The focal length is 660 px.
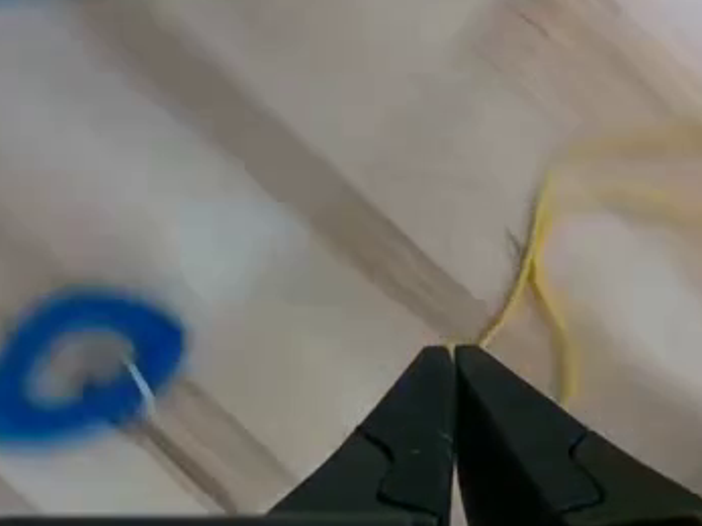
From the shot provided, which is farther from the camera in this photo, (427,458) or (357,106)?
(357,106)

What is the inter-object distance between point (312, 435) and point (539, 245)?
0.09 metres

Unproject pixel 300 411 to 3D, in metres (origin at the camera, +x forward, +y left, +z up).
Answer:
(0.204, 0.015, -0.046)

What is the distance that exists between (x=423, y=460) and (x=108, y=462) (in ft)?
0.56

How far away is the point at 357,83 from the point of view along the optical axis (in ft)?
0.65

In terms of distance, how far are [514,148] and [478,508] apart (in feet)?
0.43

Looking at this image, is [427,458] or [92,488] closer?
[427,458]

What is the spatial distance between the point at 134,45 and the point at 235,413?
11.5 cm

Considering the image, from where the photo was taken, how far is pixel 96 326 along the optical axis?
0.664 ft

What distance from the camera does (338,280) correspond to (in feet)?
0.66

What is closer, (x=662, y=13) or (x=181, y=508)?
(x=662, y=13)

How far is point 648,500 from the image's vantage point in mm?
58

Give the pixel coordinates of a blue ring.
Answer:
(79,361)

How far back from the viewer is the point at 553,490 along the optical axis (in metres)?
0.06

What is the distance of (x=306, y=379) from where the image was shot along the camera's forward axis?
204 mm

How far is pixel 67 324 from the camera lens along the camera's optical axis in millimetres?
204

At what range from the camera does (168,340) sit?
0.20 m

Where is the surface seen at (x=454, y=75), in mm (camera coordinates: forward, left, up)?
(195, -31, 56)
